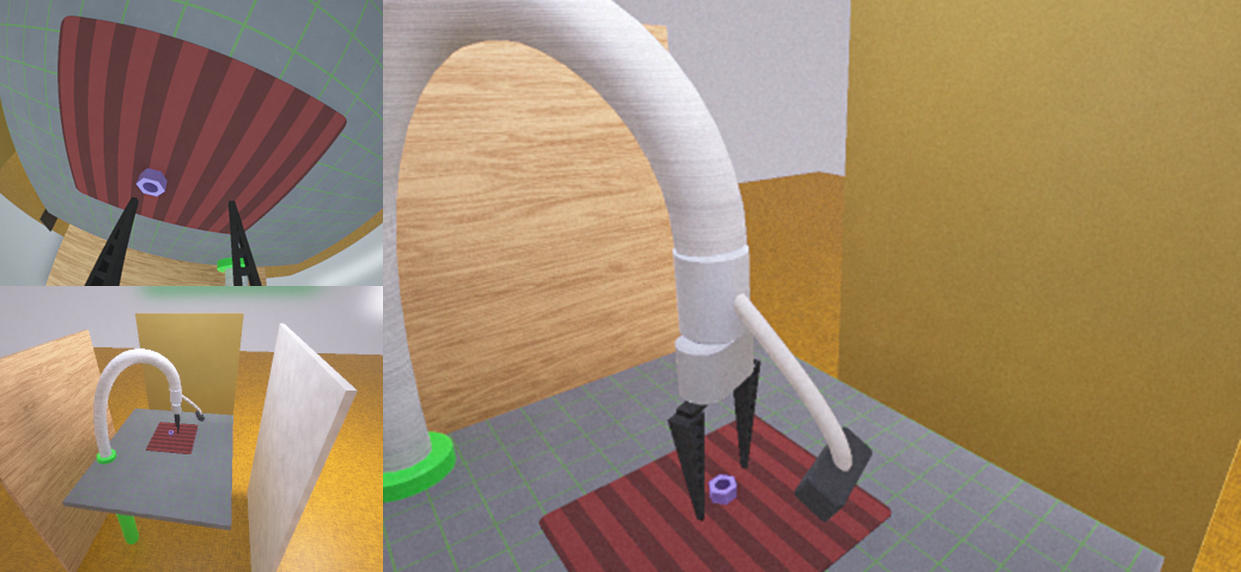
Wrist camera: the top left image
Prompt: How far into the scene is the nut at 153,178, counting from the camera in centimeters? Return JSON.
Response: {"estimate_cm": 17.0}

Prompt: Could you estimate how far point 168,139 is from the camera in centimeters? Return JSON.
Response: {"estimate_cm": 15.3}

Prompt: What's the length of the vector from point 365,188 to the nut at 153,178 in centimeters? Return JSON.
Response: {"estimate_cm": 30.5}

